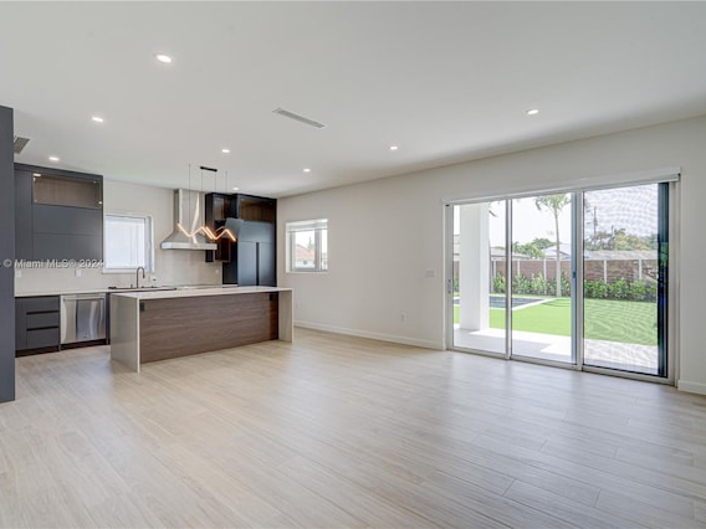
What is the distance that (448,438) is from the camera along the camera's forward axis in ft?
9.34

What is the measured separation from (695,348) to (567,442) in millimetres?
2346

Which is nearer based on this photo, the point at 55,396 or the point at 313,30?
the point at 313,30

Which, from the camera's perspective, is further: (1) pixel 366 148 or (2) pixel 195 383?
(1) pixel 366 148

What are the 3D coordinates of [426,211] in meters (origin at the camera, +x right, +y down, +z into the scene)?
(1.20, -0.86, 6.07)

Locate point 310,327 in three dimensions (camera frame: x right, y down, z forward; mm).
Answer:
(-931, 1348, 7936)

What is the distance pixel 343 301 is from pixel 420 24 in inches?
215

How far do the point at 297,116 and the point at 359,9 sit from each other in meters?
1.70

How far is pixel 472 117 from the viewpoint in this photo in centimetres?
386

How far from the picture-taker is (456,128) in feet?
13.7

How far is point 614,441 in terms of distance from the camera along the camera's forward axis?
112 inches

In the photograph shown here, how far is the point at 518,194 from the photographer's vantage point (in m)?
5.12

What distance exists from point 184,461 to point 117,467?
16.1 inches

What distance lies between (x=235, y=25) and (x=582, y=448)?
3750 mm

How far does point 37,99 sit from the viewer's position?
3.32 m

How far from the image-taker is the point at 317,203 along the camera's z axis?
777 centimetres

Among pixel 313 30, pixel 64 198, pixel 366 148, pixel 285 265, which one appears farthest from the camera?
pixel 285 265

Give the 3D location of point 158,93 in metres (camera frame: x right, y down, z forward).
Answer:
(-1.73, -1.52, 3.24)

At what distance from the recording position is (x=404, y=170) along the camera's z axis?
6.13 metres

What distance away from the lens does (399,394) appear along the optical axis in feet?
12.6

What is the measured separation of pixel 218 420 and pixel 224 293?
110 inches

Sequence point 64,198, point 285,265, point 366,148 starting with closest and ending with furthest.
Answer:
point 366,148
point 64,198
point 285,265

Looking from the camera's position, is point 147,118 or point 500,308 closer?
point 147,118
